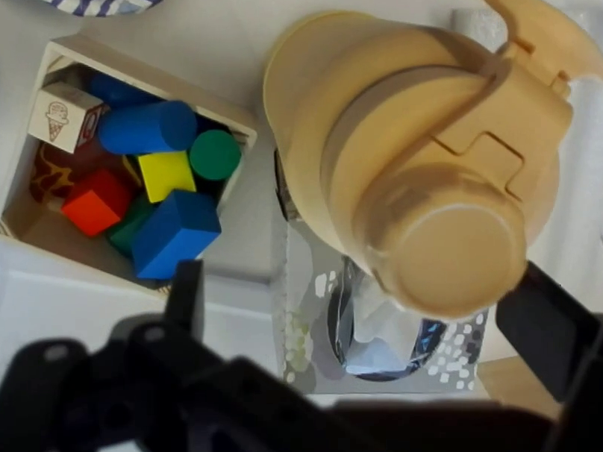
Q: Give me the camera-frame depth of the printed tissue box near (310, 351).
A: Depth: 31.0 cm.
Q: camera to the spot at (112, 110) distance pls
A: The camera is 32.6 cm from the spot at (112, 110).
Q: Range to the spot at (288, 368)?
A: About 31.2 cm from the camera.
